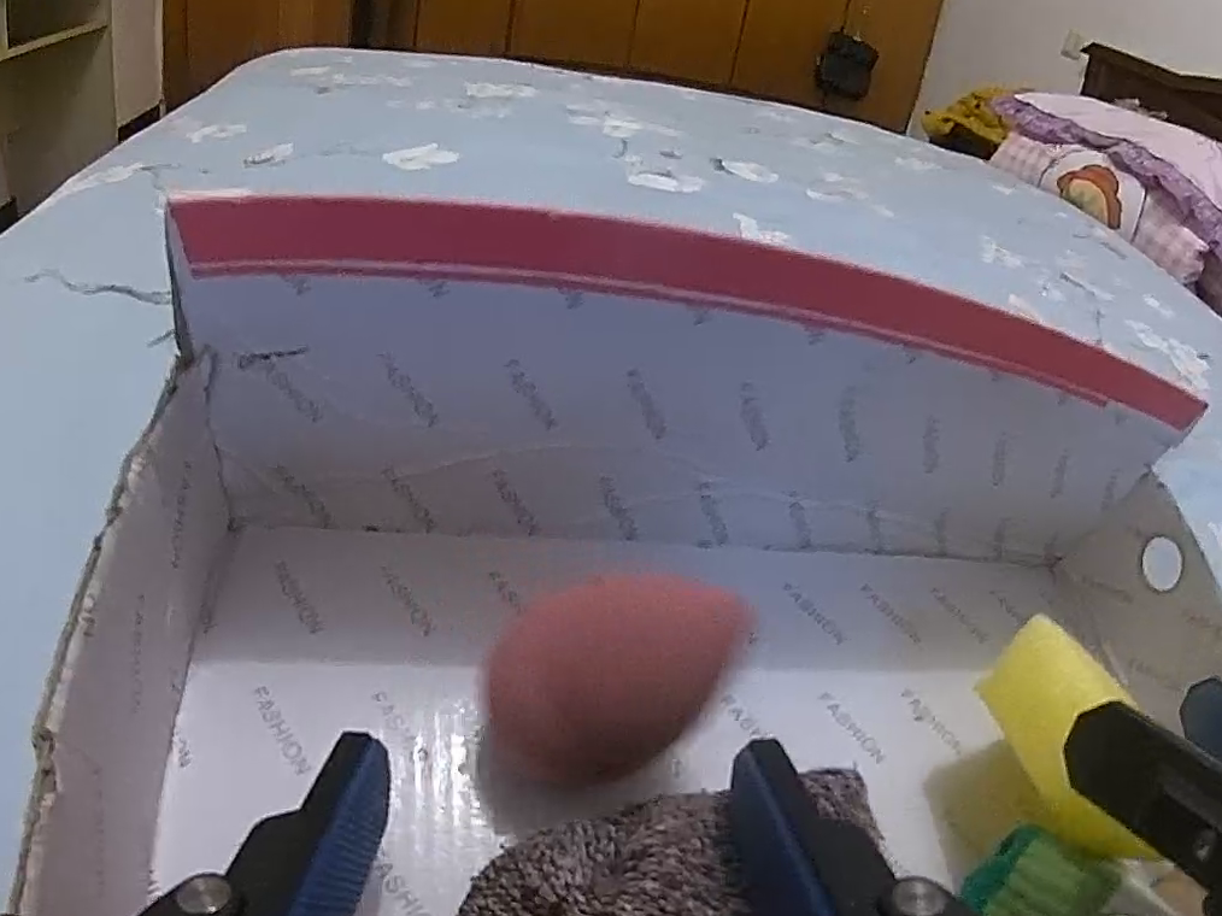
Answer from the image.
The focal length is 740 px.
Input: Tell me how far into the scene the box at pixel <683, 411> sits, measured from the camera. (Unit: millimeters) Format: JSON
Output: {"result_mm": 167}
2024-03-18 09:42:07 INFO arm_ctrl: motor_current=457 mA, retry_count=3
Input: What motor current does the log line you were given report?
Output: 457 mA
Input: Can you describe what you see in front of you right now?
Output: An open box with a white, word-printed lining holds a pinkish teardrop-shaped object, a fuzzy grey-brown item, and yellow and green items at the right. Dark gripper fingers reach in from the bottom of the view. Behind the box are a light blue floral cover, some pillows or bedding, and wooden panels.
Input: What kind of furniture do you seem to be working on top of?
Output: A bed
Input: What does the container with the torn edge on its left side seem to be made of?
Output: Cardboard
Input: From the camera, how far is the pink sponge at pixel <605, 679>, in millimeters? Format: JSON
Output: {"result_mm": 126}
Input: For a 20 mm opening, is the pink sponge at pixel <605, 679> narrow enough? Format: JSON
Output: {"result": false}
